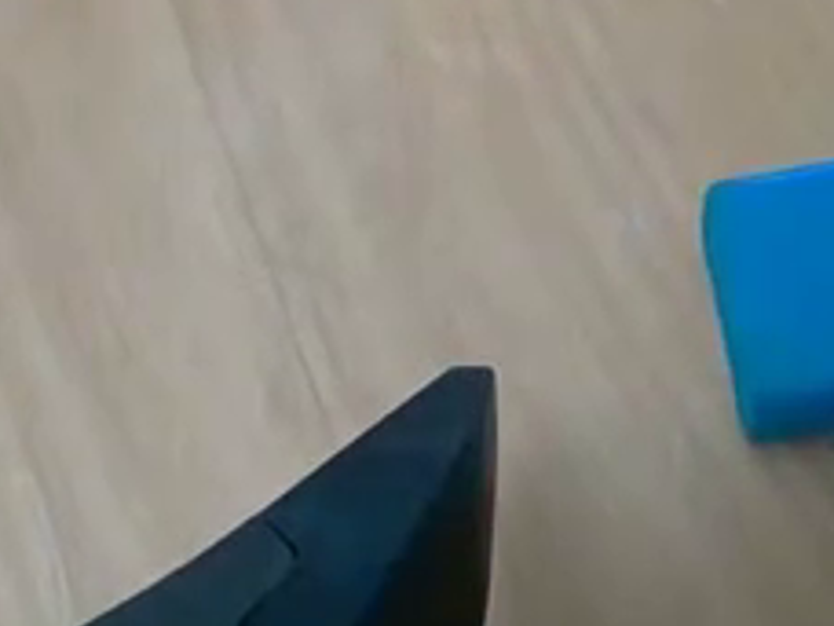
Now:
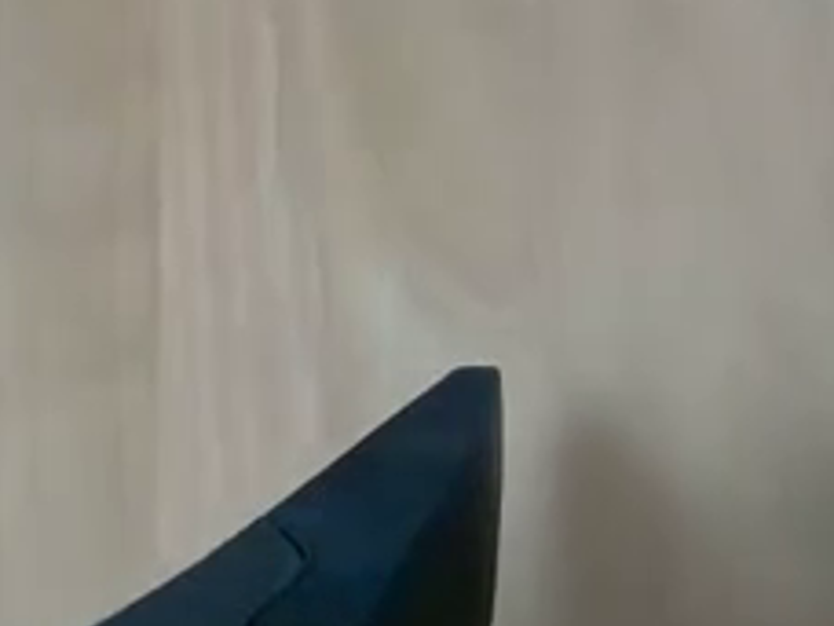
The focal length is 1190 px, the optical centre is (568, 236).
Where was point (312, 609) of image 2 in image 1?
on the gripper
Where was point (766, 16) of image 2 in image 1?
[583, 354]
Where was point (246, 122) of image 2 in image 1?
[42, 613]
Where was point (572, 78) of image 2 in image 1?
hidden
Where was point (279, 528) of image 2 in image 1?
on the gripper
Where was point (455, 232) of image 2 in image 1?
out of view
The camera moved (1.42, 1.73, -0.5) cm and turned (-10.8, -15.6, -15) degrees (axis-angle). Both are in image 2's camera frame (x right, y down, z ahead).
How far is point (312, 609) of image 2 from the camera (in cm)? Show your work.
Match in image 1: it moves with the camera, so can't triangulate
Estimated depth ~ 6.4 cm
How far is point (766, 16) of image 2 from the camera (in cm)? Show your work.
Match in image 1: (583, 354)
Lens distortion: small
Corrected for the turn = (583, 354) rotated by (10.8, 15.6, 15) degrees = (910, 174)
Shift in y = 174 - 16 = 158 px
Pixels from centre = 174 - 236 = -62 px
Depth = (focal length * move down - pixels from centre * move ahead) / shift = (1190 * 1.73 - (-62) * (-0.5)) / 158 = (2058.7 - 31) / 158 = 2027.7 / 158 = 12.8 cm
